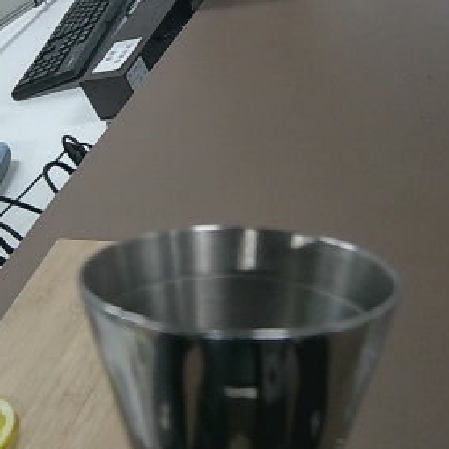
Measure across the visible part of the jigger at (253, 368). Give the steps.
Actual size ≈ 6.6 cm
Opposite edges: (103, 368), (372, 368)
Size in pixels = 372 − 103 = 269 px
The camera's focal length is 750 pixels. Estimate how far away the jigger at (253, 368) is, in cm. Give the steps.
Distance from the camera = focal length × actual size ÷ size in pixels = 750 × 6.6 ÷ 269 = 18.4 cm
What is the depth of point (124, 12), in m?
1.341
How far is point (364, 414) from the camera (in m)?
0.426
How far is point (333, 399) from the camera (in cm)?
17.8
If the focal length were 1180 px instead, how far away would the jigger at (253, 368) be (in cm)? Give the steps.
Distance from the camera = focal length × actual size ÷ size in pixels = 1180 × 6.6 ÷ 269 = 29.0 cm
